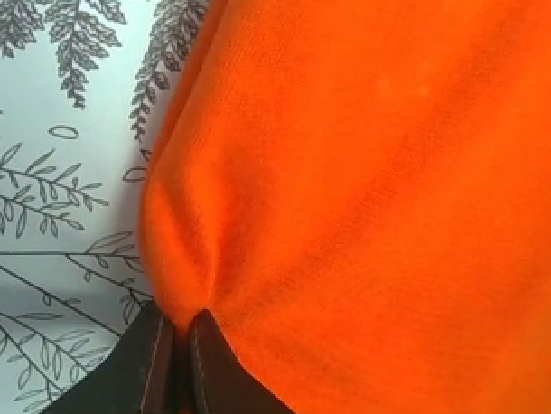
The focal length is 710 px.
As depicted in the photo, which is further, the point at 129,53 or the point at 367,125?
the point at 367,125

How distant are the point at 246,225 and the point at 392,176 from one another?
3.3 cm

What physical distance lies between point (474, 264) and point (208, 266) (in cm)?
6.9

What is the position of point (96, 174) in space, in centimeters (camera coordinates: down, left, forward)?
(-0.6, 3.2, 12.5)

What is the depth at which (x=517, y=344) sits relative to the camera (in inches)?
7.75

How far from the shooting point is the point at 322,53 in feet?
0.411

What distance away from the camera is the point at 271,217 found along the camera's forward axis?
13.9 centimetres

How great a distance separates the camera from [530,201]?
17.0cm

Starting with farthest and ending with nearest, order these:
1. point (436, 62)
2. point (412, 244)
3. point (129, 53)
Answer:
point (412, 244), point (436, 62), point (129, 53)

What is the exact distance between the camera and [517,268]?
0.180 meters

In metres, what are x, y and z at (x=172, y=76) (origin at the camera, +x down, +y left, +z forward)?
(-0.022, 0.018, 0.121)

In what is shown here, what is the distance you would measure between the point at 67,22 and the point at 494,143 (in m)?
0.092

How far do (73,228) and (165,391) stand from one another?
4.8 centimetres

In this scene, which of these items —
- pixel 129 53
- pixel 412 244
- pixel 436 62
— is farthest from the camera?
pixel 412 244

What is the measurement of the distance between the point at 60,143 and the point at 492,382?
0.140 meters

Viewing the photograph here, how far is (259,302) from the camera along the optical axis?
15.0 cm

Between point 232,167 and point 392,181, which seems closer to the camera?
point 232,167

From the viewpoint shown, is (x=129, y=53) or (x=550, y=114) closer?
(x=129, y=53)

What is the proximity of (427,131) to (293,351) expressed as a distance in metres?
0.057

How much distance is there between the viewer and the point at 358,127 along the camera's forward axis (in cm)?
13.9

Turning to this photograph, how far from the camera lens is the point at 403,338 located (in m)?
0.176

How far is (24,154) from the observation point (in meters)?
0.116

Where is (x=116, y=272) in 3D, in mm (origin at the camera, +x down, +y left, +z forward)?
(13, 32, 141)
